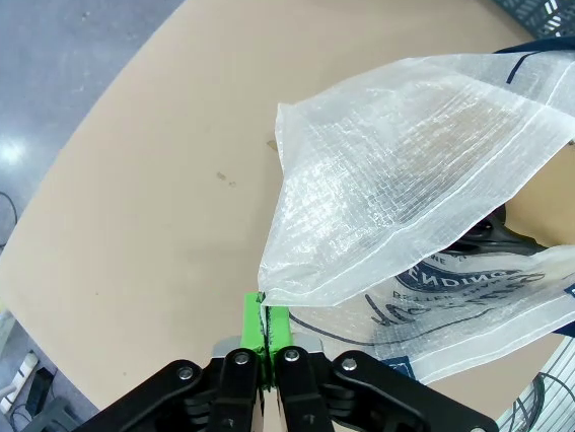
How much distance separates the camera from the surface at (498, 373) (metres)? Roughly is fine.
Around 0.34 m.

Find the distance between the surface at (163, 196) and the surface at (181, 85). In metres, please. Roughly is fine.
That's roughly 0.12 m.

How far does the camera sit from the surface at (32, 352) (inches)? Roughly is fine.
It's about 52 in away.

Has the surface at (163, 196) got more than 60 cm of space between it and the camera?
No.

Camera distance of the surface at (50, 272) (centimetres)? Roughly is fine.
37 cm from the camera.

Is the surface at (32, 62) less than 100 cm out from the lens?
No.

